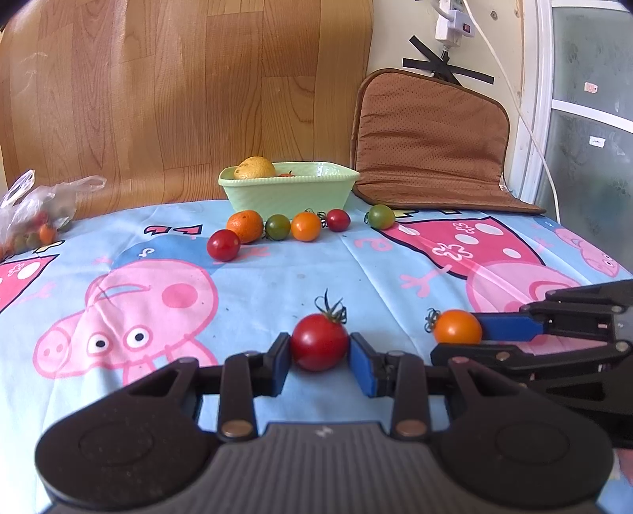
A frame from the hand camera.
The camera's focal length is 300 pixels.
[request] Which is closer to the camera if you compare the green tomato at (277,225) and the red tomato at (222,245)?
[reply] The red tomato, I think.
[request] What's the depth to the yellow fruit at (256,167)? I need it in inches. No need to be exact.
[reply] About 15 inches.
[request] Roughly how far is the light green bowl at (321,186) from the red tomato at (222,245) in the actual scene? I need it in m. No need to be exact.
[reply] roughly 0.14 meters
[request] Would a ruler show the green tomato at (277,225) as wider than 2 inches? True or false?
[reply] False.
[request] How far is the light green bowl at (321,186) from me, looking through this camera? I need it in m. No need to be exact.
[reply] It's 0.32 meters away.
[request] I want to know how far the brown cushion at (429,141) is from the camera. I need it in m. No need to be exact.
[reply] The camera is 0.49 meters from the brown cushion at (429,141).
